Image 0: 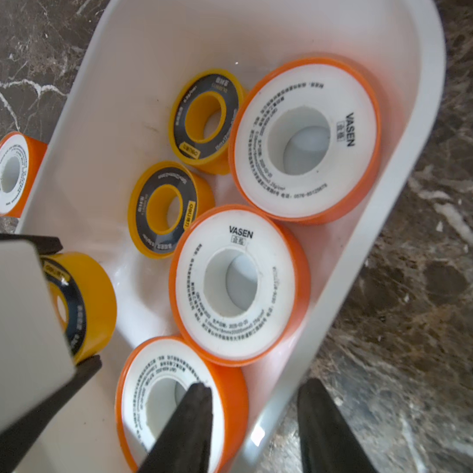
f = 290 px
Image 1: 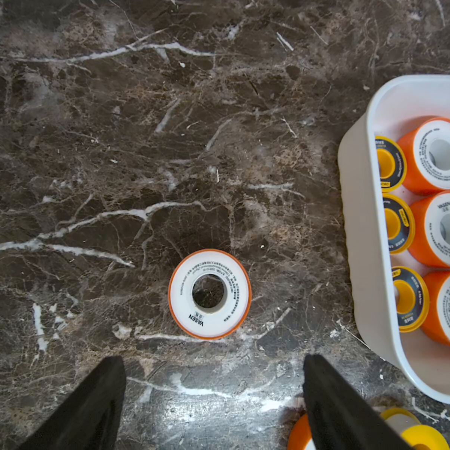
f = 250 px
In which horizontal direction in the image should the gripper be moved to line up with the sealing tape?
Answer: Right
